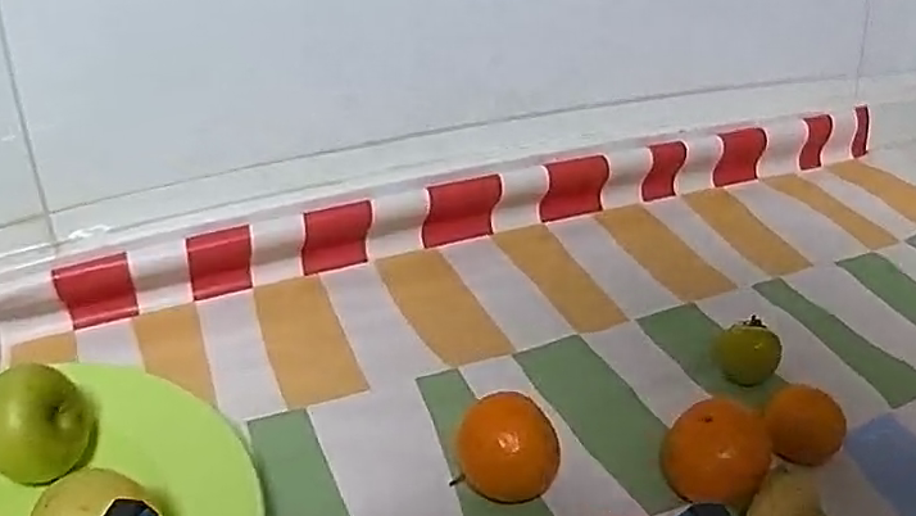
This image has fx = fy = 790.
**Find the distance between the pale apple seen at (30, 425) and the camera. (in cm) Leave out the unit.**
28.2

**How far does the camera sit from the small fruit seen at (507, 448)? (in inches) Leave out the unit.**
10.9

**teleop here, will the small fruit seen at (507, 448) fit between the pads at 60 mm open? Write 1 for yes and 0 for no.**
1

